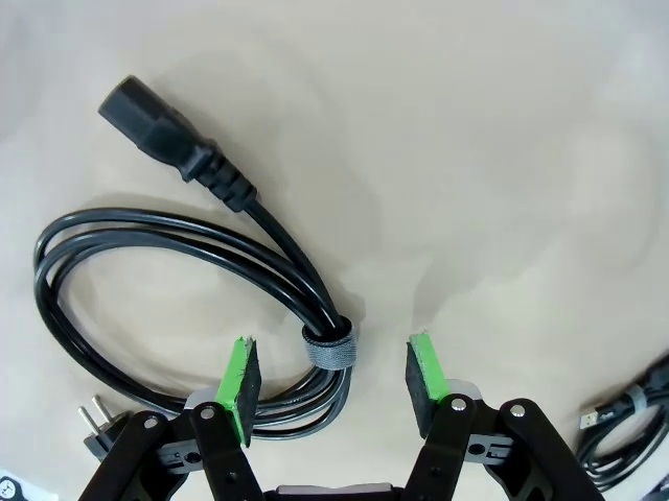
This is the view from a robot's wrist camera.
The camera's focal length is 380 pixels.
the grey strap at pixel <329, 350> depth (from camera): 148 millimetres
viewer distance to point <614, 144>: 131 millimetres
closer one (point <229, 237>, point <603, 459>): point <229, 237>
